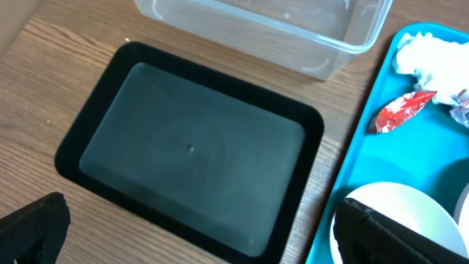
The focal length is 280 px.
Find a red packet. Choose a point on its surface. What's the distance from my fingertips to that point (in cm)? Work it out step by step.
Where the fingertips would meet: at (199, 208), depth ≈ 9.5 cm
Red packet: at (402, 108), depth ≈ 33.0 cm
Forward = object depth - fingertip depth = 33.0 - 9.5 = 23.5 cm
Right of the fingertips ≈ 23.8 cm
Down from the fingertips ≈ -3.4 cm
Straight-line distance = √(forward² + right² + down²) = √(23.5² + 23.8² + (-3.4)²) = 33.6 cm
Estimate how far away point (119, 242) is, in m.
0.330
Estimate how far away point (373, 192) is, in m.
0.283
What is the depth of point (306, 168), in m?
0.308
